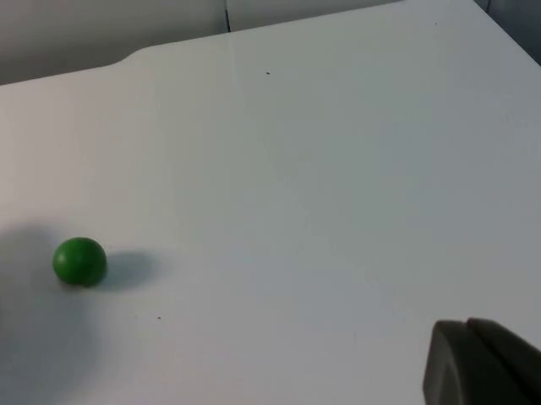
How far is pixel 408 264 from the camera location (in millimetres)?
460

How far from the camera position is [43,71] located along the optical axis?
2.517ft

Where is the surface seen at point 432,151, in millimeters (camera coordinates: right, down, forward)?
(174, -70, 552)

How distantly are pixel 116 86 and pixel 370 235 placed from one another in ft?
1.31

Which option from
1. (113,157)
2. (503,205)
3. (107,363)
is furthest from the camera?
(113,157)

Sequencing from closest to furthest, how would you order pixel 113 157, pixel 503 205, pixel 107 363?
1. pixel 107 363
2. pixel 503 205
3. pixel 113 157

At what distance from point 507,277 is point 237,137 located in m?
0.32

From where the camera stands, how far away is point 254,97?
0.64 m

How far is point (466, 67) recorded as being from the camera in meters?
0.64

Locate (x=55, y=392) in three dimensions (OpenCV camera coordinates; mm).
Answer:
(-168, 138, 407)

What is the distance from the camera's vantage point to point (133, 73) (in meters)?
0.69

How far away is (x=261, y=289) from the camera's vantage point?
17.89 inches

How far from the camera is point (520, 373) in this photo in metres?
0.10

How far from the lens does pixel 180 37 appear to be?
0.78 m

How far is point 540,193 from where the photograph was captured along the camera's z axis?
1.651 ft

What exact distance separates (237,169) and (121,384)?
9.87 inches

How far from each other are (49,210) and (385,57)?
449 mm

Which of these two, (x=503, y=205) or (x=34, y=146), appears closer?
(x=503, y=205)

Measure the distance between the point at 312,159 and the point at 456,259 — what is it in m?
0.18

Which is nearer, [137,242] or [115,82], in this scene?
[137,242]

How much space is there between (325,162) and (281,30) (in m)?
0.28

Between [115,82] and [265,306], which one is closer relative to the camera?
[265,306]

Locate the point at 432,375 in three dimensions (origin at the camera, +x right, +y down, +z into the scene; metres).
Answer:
(0.037, 0.036, 0.118)
